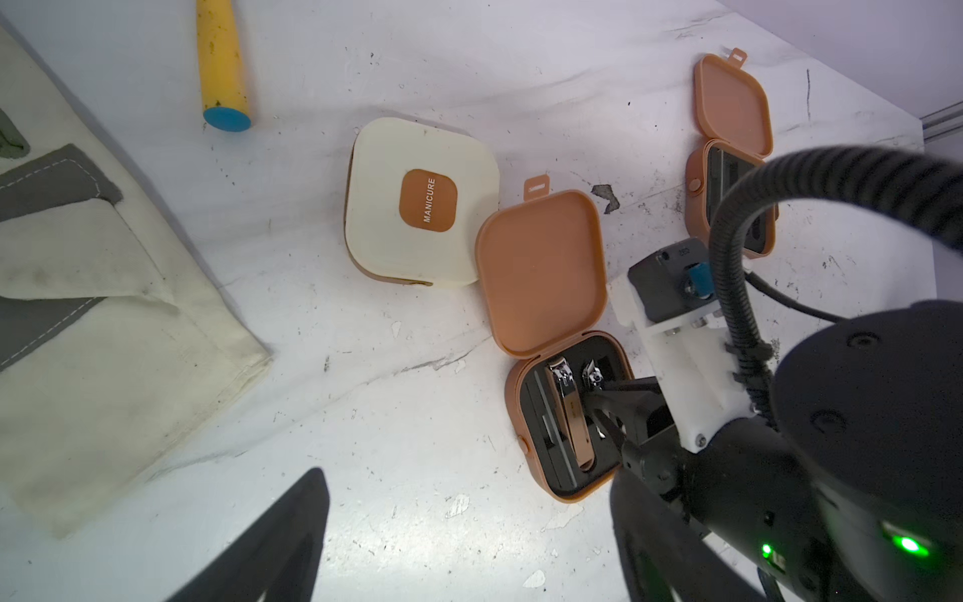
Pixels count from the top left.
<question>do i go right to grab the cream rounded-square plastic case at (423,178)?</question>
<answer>No.</answer>
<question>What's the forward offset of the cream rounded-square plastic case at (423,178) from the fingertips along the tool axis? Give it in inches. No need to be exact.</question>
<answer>7 in.</answer>
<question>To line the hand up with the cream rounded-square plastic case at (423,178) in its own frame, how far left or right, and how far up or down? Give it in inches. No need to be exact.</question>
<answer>Left by 1 in, then up by 2 in.</answer>
